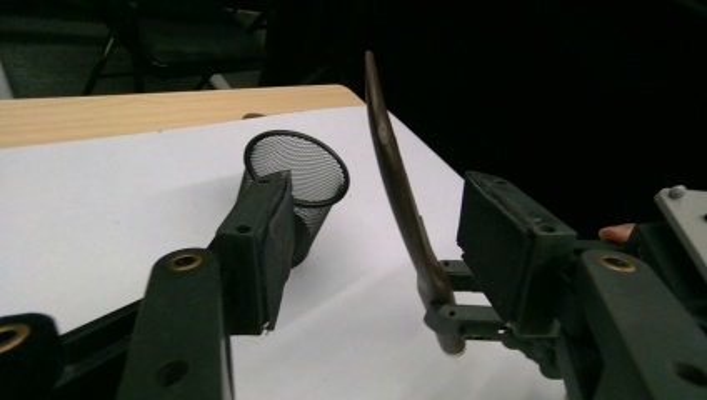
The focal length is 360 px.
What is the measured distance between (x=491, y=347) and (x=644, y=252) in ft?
0.772

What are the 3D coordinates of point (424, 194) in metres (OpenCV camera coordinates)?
(0.102, -0.009, 0.522)

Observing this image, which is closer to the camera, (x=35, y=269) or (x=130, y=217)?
(x=35, y=269)

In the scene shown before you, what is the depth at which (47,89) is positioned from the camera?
3.990 ft

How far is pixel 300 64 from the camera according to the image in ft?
4.882

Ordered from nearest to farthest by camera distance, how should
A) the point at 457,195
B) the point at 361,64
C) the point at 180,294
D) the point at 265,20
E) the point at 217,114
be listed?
1. the point at 180,294
2. the point at 217,114
3. the point at 457,195
4. the point at 265,20
5. the point at 361,64

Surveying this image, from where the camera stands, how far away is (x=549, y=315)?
0.080 m

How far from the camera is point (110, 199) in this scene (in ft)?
1.053

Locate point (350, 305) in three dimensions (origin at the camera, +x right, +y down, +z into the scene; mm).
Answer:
(-2, 101, 345)

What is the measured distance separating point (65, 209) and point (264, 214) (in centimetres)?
30.7

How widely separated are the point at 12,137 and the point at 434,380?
458 millimetres

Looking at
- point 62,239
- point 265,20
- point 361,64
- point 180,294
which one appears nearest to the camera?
point 180,294

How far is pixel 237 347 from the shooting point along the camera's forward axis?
0.911 ft

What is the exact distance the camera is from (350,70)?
1.528 metres

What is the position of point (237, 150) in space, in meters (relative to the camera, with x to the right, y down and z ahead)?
(-0.138, -0.059, 0.430)

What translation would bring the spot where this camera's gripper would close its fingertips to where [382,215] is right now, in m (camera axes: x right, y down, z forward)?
(0.027, 0.017, 0.341)

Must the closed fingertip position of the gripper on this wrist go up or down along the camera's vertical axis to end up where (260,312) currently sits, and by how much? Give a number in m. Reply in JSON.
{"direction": "down", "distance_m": 0.023}

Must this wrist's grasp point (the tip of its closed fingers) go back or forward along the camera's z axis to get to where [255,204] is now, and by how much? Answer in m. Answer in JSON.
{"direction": "back", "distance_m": 0.024}

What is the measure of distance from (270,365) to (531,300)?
24.7 cm

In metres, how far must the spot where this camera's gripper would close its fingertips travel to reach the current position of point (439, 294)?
0.093

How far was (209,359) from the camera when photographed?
4.9 cm

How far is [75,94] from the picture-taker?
1.252 m

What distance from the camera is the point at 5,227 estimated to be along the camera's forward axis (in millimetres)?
271

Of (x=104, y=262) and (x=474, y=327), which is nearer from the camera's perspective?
(x=474, y=327)

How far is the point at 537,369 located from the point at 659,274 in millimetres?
260

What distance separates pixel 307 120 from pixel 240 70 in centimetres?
69.0

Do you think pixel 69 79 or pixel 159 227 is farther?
pixel 69 79
